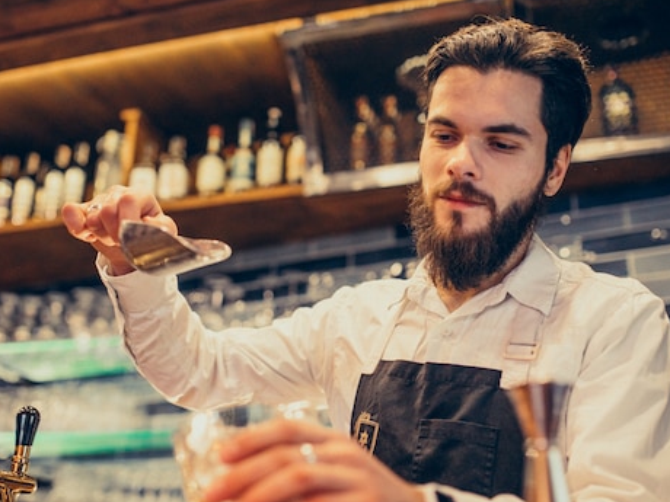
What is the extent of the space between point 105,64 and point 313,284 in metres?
1.02

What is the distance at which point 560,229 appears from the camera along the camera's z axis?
2.60 meters

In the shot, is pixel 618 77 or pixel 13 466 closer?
pixel 13 466

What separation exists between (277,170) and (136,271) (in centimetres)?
133

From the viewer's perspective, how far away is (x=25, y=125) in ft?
10.2

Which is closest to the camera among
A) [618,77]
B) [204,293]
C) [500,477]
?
[500,477]

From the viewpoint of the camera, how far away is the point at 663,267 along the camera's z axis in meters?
2.47

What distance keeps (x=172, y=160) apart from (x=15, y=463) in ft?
5.24

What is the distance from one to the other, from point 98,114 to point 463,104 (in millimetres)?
1784

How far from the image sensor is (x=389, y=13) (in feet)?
7.80

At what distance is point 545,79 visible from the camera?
1.75m

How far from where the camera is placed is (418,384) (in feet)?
4.97

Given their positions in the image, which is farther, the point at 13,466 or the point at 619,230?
the point at 619,230

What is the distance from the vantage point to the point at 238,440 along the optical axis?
744mm

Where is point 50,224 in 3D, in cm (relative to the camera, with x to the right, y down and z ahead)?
(-93, -9, 269)

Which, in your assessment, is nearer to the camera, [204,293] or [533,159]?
[533,159]

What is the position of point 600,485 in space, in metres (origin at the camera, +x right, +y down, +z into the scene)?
(0.35, 0.31, 1.11)

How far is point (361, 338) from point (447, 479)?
0.43 m

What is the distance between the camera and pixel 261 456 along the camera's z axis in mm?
732

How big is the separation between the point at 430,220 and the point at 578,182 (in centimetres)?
92

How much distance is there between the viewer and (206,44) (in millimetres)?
2630

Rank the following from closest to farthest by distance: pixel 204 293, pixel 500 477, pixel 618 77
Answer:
pixel 500 477
pixel 618 77
pixel 204 293

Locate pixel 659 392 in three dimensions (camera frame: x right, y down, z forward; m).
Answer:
(0.47, 0.21, 1.23)
